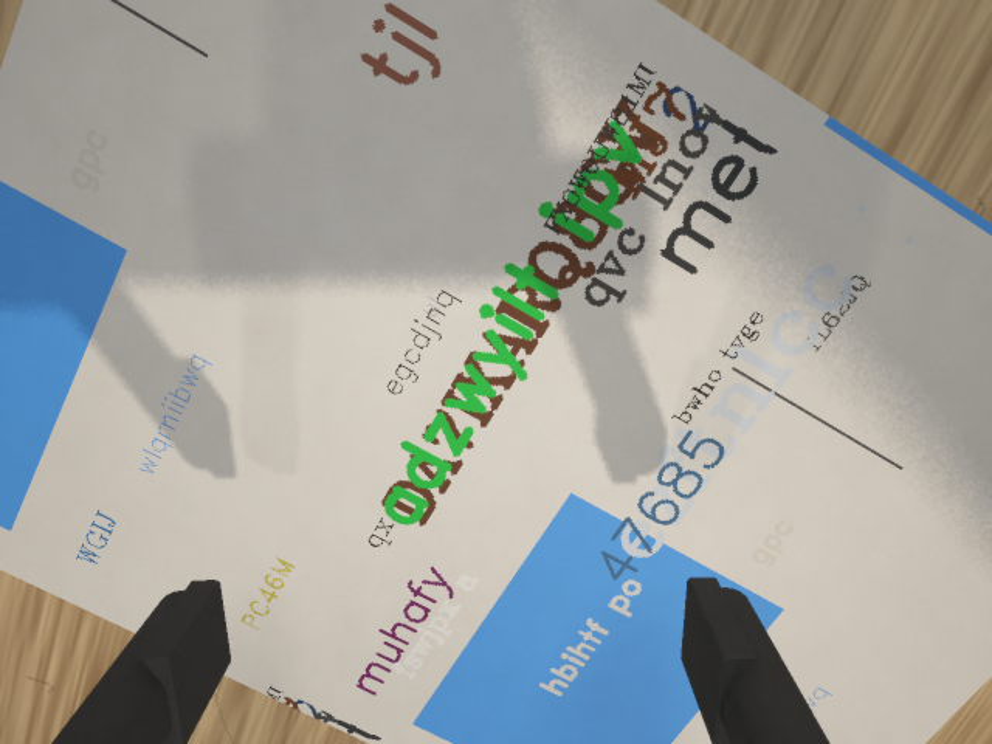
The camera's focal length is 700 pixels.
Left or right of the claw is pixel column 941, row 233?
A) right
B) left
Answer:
A
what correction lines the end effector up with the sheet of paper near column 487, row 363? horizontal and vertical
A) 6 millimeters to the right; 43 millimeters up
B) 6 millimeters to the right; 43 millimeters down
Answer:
A
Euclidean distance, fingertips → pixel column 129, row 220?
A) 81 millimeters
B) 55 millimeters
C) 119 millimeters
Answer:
C
